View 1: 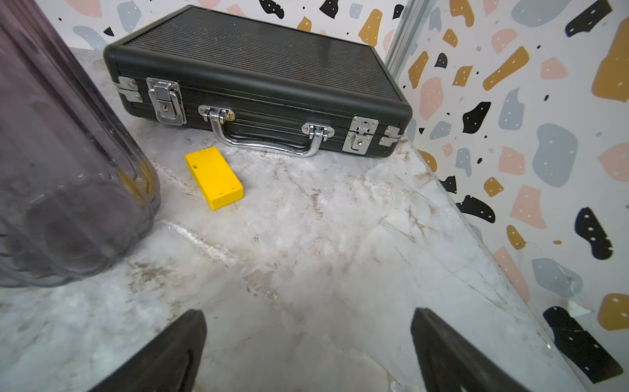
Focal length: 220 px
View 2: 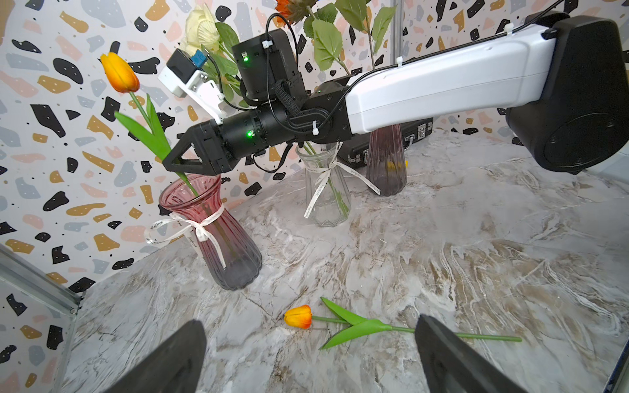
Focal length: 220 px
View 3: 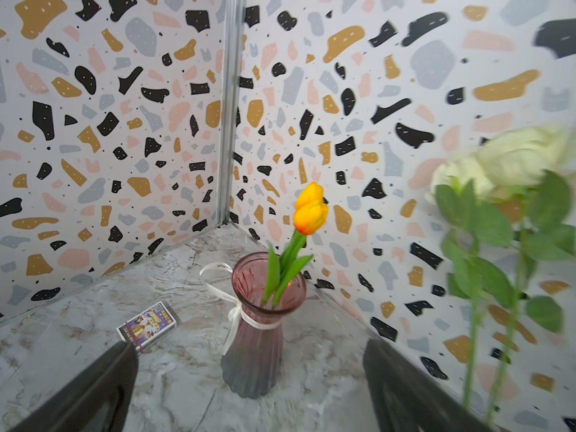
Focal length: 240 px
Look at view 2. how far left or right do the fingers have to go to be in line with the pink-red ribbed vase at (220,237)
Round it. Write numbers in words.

Sixteen centimetres to the left

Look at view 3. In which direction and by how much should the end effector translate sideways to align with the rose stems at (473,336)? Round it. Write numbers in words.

Thirty-three centimetres to the right

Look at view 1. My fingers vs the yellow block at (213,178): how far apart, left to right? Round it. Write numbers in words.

Nine centimetres to the left

